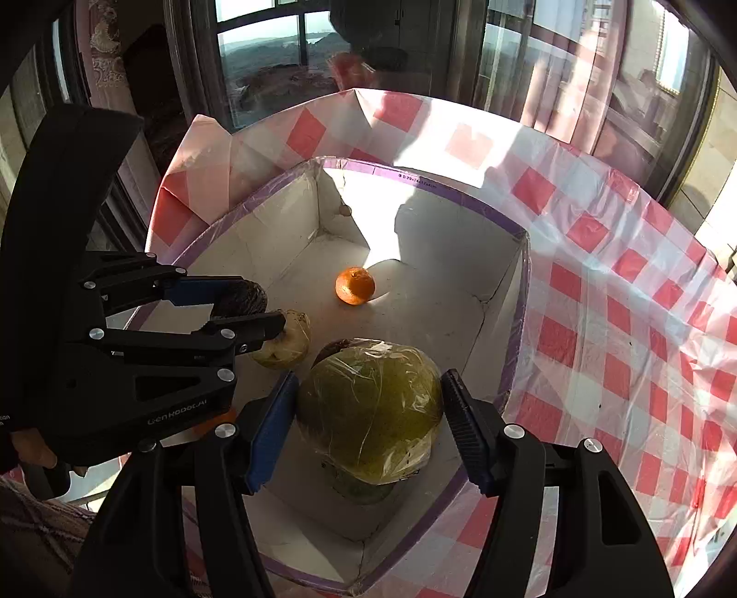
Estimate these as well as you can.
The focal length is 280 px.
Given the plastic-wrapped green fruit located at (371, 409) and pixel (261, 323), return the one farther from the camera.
Pixel (261, 323) sits farther back.
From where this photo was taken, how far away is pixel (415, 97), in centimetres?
The depth is 31.1cm.
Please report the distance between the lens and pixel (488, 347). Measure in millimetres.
Roughly 233mm.
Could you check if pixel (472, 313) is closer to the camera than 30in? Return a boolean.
True
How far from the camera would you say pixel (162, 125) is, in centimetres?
That's 110.8cm.
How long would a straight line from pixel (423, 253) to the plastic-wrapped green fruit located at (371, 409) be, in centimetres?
Estimated: 25.7cm.
